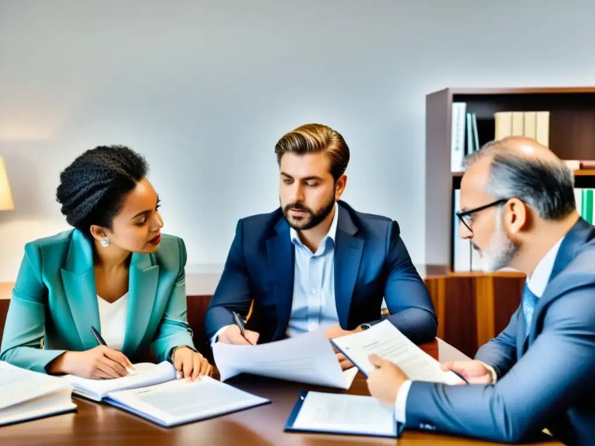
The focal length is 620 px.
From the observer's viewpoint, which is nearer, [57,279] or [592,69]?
[57,279]

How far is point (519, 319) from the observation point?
158 centimetres

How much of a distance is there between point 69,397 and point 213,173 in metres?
2.24

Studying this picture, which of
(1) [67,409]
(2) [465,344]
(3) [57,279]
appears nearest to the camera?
(1) [67,409]

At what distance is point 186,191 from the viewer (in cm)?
361

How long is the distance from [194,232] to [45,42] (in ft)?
4.45

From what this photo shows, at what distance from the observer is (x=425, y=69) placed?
12.0 feet

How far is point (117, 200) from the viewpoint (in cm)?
192

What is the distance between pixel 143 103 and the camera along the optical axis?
11.6ft

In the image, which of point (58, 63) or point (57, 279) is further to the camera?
point (58, 63)

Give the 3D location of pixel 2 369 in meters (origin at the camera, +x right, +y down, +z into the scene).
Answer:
(-0.77, 0.38, 1.59)

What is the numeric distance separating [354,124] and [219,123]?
80 cm

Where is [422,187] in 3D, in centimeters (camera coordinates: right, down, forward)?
(75, -22, 371)

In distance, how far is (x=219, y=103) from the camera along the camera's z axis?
11.8 ft

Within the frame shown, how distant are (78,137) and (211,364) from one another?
6.86 feet

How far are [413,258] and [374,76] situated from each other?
3.67 ft

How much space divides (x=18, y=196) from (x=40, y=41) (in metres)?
0.88

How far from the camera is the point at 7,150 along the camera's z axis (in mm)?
3473

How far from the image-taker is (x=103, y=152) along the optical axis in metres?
1.97

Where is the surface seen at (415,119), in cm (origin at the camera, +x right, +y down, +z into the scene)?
(70, -62, 367)

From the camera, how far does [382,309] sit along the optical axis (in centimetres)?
248

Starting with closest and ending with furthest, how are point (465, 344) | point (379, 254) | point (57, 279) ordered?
point (57, 279)
point (379, 254)
point (465, 344)

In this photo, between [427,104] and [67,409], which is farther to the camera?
[427,104]
